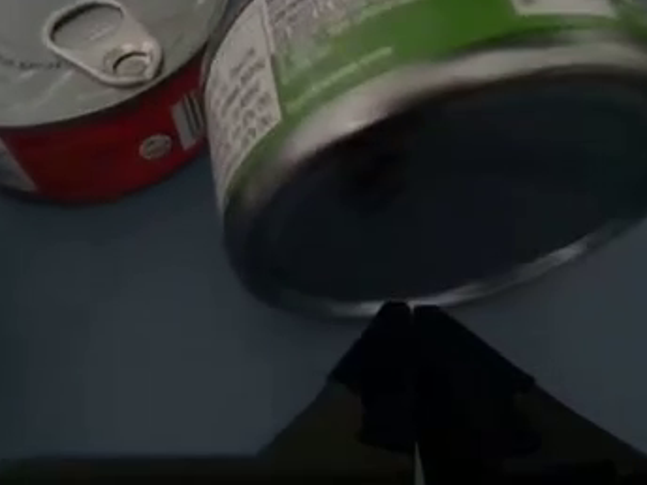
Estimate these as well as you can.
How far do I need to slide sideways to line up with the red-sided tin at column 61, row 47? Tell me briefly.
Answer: Estimate: 8.0 cm to the left.
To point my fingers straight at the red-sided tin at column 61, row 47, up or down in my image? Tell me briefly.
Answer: Up in the wrist-cam view.
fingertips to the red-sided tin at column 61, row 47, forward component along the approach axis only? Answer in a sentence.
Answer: The red-sided tin at column 61, row 47 is 4.9 cm ahead.
